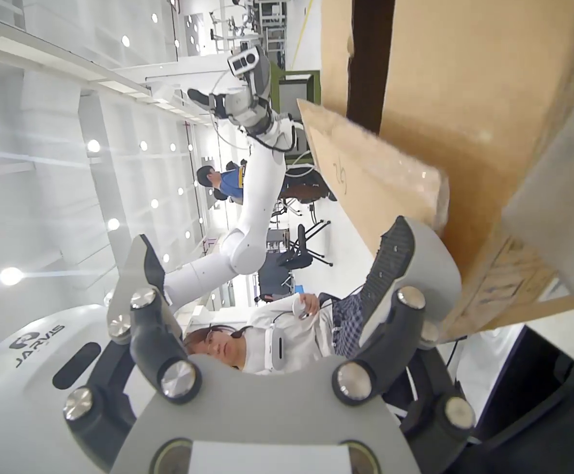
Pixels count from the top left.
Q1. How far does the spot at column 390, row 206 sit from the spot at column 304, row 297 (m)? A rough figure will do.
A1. 1.04 metres

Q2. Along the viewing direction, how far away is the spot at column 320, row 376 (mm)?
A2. 64 millimetres

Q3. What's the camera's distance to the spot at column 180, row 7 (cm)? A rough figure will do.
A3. 510 centimetres

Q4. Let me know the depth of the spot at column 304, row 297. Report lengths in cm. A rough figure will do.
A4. 112 centimetres

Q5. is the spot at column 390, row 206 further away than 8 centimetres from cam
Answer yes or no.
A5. yes

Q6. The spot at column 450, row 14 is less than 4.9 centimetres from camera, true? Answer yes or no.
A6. no

